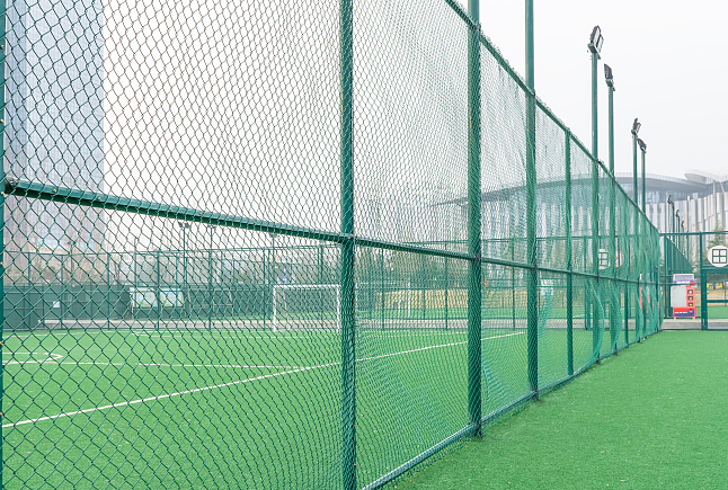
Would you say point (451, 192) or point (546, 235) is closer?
point (451, 192)

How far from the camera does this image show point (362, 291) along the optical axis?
16.6 ft

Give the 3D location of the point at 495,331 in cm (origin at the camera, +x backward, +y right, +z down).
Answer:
(-815, 134, 88)

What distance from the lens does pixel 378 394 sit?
5390 millimetres

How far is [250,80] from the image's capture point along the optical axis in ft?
11.3

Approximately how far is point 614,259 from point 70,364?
36.7 feet

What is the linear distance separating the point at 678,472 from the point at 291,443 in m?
2.78

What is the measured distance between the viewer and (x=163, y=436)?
699 centimetres

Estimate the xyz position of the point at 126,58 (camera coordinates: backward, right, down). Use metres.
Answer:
(-2.85, -0.86, -0.68)

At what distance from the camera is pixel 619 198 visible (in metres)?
16.6

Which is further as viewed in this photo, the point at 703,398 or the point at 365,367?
the point at 703,398

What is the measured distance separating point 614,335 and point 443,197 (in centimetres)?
944

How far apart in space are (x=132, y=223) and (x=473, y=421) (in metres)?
4.08

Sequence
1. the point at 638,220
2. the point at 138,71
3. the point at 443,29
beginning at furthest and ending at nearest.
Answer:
the point at 638,220
the point at 443,29
the point at 138,71

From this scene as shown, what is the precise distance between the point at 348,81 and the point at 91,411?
5.50 m

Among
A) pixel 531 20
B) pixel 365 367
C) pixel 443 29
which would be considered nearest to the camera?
pixel 365 367

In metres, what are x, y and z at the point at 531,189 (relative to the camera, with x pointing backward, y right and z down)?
(-8.91, 1.87, -0.62)

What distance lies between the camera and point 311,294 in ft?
19.0

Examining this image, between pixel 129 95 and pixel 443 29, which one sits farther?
pixel 443 29

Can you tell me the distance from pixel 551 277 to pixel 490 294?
85.1 inches

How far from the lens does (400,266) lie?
6102mm

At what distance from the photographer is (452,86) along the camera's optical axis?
20.9 feet

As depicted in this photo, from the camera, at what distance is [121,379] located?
1252 cm
